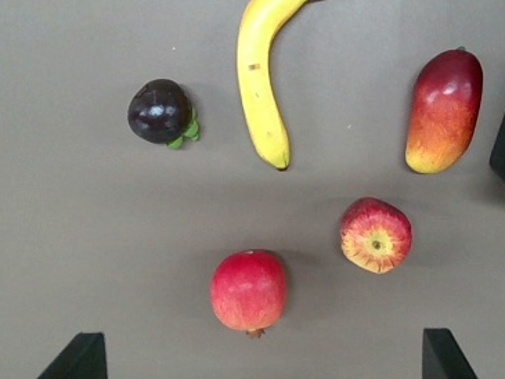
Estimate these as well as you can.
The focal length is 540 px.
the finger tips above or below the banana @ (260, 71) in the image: below
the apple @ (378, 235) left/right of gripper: right
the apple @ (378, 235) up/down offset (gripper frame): 6 cm down
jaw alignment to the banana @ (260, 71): 3 cm left, 10 cm up
